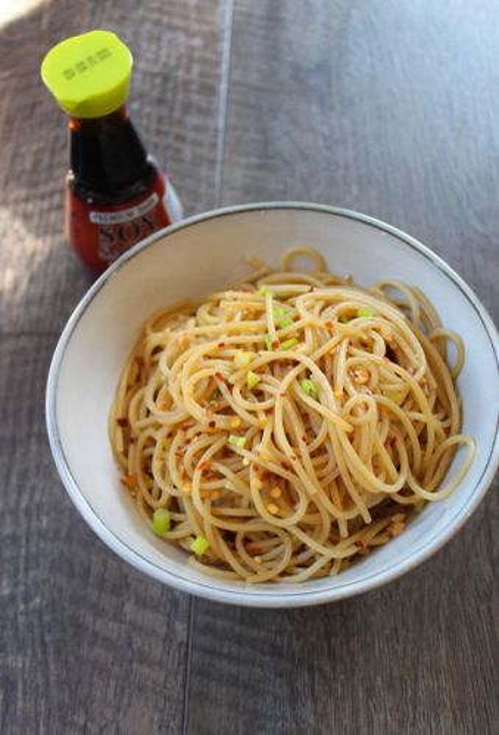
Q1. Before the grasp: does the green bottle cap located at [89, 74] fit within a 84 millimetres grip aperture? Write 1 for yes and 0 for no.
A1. 1

